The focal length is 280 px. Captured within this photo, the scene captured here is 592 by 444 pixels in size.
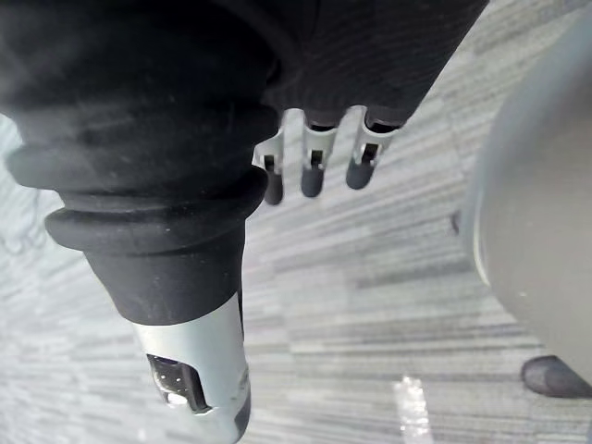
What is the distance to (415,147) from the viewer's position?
0.560 m

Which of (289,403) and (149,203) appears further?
(289,403)

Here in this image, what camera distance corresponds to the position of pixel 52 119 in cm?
4.4

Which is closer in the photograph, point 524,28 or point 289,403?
point 524,28

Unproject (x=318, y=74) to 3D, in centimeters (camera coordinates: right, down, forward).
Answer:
(0.9, -4.6, 8.2)

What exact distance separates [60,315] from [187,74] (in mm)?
1749

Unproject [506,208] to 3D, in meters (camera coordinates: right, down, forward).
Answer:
(0.129, -0.014, 0.167)

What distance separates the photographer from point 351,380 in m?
0.616

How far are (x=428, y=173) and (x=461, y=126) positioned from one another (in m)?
0.098

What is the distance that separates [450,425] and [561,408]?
0.177 meters

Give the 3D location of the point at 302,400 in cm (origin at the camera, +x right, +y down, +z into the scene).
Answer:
(3.0, 40.7, 67.8)

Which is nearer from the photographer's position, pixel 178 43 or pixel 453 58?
pixel 178 43

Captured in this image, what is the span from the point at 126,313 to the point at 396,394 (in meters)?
0.645

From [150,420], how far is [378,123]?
1.221m

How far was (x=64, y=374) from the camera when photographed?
1.316 meters

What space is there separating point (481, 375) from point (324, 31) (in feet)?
2.034

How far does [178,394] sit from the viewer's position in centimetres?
7.5

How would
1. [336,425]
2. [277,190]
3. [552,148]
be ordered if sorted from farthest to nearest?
[336,425], [277,190], [552,148]

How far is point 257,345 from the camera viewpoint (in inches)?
29.52

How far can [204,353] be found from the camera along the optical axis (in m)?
0.071

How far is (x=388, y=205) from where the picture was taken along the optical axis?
0.584 metres

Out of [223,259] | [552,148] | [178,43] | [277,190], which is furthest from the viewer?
[277,190]

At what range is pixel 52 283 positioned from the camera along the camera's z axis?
4.584 ft
